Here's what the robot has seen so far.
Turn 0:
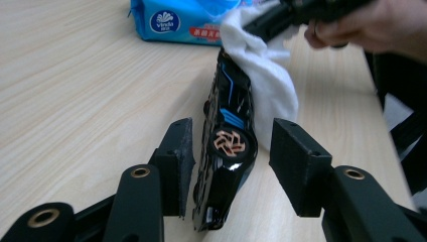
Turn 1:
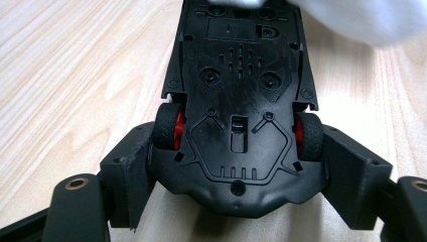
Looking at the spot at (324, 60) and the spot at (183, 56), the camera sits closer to the spot at (183, 56).
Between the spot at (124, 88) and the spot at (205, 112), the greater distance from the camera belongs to the spot at (124, 88).
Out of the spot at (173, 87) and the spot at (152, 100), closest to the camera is the spot at (173, 87).
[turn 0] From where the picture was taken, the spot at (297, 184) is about 3 inches away.
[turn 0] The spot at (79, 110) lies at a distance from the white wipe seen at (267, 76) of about 6 inches.
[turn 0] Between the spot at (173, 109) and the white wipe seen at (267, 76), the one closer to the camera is the white wipe seen at (267, 76).
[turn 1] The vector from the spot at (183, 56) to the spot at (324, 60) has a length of 4 inches.
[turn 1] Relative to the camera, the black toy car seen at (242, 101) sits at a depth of 3 inches.
